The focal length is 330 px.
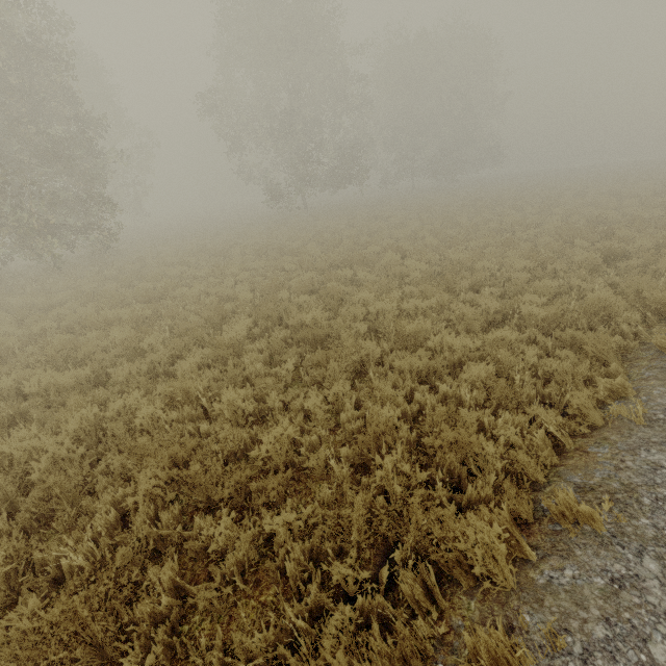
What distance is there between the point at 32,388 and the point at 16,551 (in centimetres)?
364

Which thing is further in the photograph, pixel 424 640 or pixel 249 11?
pixel 249 11

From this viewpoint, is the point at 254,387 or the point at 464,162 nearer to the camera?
the point at 254,387

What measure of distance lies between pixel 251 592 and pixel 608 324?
23.6 feet

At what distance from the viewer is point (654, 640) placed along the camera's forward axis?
2094mm

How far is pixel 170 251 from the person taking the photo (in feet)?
64.1

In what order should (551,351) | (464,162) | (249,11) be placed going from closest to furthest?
(551,351)
(249,11)
(464,162)

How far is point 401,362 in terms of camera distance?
549 cm

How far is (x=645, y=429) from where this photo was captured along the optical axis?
3.69 meters

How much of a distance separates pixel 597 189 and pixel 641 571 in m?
28.9

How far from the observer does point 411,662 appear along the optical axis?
2.21 m

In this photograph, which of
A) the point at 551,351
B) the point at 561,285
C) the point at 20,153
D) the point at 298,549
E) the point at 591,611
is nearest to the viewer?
the point at 591,611

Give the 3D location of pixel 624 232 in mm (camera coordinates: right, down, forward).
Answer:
(9615, -3308, 10969)

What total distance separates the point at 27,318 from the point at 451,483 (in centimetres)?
1277

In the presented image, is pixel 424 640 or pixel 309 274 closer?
pixel 424 640

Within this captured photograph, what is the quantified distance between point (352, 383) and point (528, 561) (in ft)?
11.8

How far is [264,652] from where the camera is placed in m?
2.50

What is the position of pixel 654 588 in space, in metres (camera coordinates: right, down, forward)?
(2.25, 1.79, 2.34)

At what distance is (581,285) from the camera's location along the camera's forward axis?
772cm

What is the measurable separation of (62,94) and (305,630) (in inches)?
888
